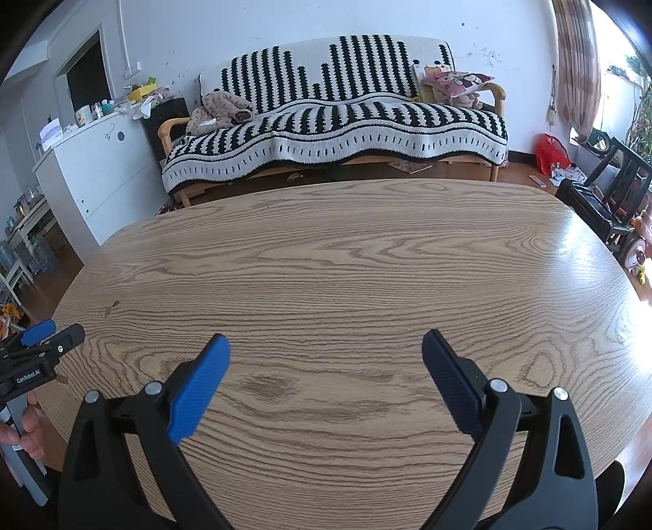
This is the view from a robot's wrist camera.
> How far away from the viewer does pixel (205, 106) sit?
A: 1133 millimetres
B: 732 millimetres
C: 2714 millimetres
D: 1753 millimetres
A
> Which is nearest the camera out of pixel (373, 62) and pixel (367, 138)?
A: pixel (367, 138)
B: pixel (373, 62)
A
> Can you tell how far pixel (390, 82) is from the camera?
A: 1114 millimetres
B: 1898 millimetres
C: 3234 millimetres
D: 5509 millimetres
A
> Tell me how far into the scene pixel (272, 299) sits, measured from the camera.
A: 273 millimetres
B: 520 millimetres
A
> What depth does the camera see pixel (273, 103) at?
A: 1209 millimetres
B: 617 millimetres
A
> I want to know how far pixel (239, 288) is from the camera.
A: 292 millimetres
B: 1324 millimetres
C: 622 millimetres
D: 137 millimetres
A
